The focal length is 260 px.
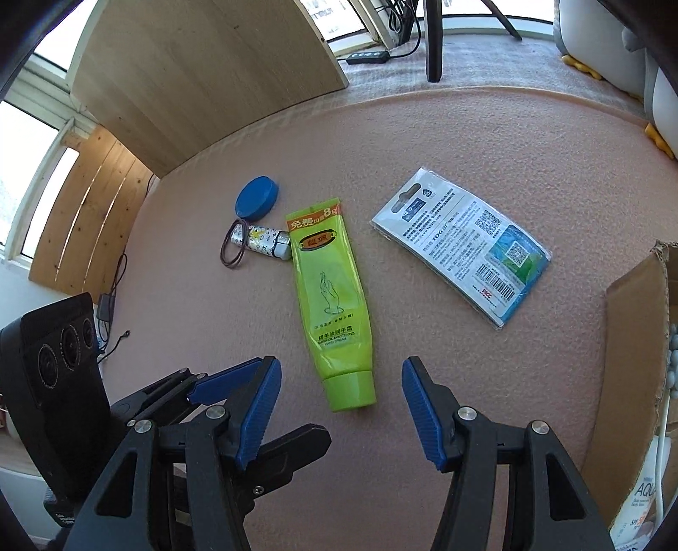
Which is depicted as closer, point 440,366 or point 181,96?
point 440,366

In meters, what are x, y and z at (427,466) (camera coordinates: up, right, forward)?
(-0.099, 0.050, 0.121)

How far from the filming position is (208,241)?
28.2 cm

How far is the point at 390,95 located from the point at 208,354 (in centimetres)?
32.3

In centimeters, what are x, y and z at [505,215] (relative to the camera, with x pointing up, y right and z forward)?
(4.9, 10.5, 13.6)

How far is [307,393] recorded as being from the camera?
0.170m

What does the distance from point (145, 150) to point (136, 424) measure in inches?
25.45

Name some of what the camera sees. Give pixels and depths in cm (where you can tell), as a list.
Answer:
- pink felt mat (424, 140): 17.9 cm
- sunscreen bottle (642, 505)

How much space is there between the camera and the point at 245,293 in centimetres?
22.4

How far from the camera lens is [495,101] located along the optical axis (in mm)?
155

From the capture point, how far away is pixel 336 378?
137mm

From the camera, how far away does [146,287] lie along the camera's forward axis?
35.7 centimetres

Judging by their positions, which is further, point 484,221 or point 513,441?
point 484,221

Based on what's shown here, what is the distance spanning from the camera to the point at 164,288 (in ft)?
1.037

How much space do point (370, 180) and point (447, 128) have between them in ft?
0.272

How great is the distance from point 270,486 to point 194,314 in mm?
230

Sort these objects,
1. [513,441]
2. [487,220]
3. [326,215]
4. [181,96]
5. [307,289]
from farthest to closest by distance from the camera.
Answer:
[181,96], [326,215], [307,289], [487,220], [513,441]

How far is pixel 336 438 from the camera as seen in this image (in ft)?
0.497
